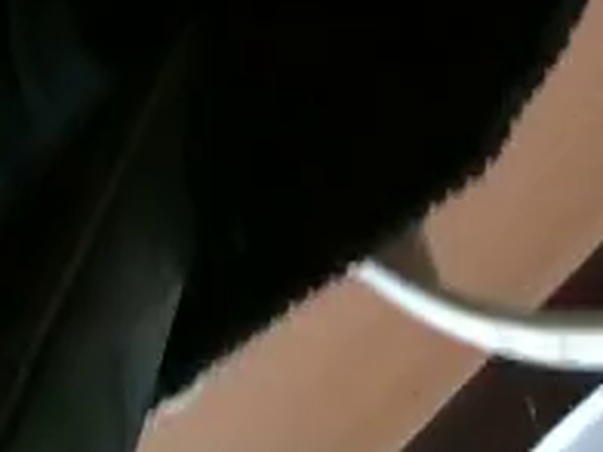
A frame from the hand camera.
From the lens, pixel x=309, y=382 is about 80.6 centimetres away.
The distance from pixel x=232, y=392 to pixel x=592, y=201 is 30.2 centimetres.
The estimated depth of pixel x=592, y=201 from the camera is 71.8 centimetres.
Going straight from pixel x=496, y=265 to pixel x=518, y=438 covers 13.1 centimetres.
Pixel x=287, y=342 is at a depth of 77.2 centimetres.
The range from the camera to pixel x=232, y=392 is 79.7 centimetres.
The z-distance from the camera to pixel x=361, y=398 is 82.5 centimetres.
